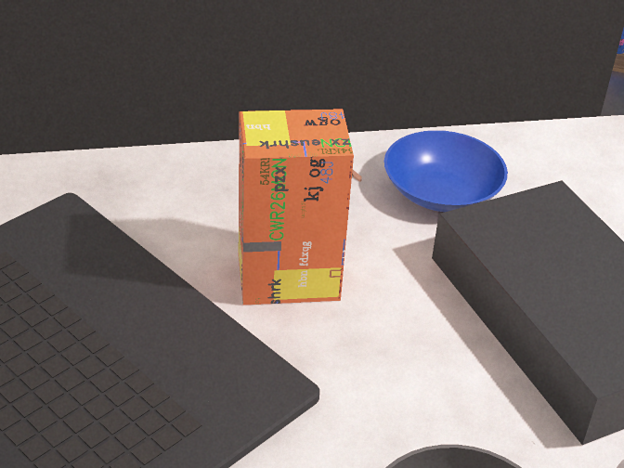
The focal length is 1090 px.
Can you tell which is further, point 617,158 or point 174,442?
point 617,158

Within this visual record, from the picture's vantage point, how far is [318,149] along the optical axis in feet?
2.789

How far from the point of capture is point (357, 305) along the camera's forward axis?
0.946m

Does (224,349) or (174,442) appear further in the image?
(224,349)

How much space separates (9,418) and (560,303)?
17.29 inches

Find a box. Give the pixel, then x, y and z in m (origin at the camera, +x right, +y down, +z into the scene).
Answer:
[578, 310], at (0.216, 0.062, 0.876)

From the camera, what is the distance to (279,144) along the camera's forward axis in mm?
852

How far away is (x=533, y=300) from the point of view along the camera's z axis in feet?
2.894

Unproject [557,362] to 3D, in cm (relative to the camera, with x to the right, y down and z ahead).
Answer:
(19.1, 10.0, 84.2)

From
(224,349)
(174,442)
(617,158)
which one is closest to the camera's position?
(174,442)

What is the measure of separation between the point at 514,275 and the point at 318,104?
646 millimetres

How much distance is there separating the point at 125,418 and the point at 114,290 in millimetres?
142

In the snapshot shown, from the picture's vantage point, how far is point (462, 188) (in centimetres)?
107.4

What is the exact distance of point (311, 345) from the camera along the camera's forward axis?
0.907 meters

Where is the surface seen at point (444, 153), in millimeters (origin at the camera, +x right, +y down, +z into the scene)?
(134, -81, 1100)

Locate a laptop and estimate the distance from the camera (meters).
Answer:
(87,356), 0.869 meters

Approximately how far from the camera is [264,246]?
898 millimetres

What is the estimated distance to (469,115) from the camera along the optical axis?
155.2 centimetres

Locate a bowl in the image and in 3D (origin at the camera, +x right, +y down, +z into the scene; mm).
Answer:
(445, 169), at (134, -65, 1096)

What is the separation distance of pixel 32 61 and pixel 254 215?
0.617 metres
